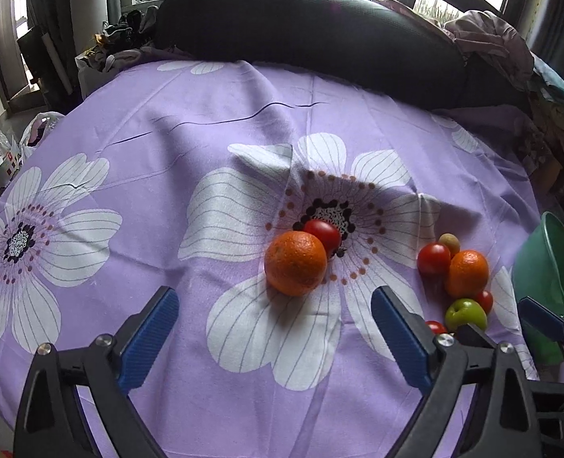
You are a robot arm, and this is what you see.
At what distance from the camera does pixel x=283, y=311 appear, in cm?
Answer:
It's roughly 15.9 cm from the lens.
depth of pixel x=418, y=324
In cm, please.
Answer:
About 7.8 cm.
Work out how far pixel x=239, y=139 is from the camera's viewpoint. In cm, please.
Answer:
24.8 cm.
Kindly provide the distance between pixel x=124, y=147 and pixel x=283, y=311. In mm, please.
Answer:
That's roughly 240 mm.
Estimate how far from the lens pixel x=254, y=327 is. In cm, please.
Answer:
Maybe 14.3 cm.
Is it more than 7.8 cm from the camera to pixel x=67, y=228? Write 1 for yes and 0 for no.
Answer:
1
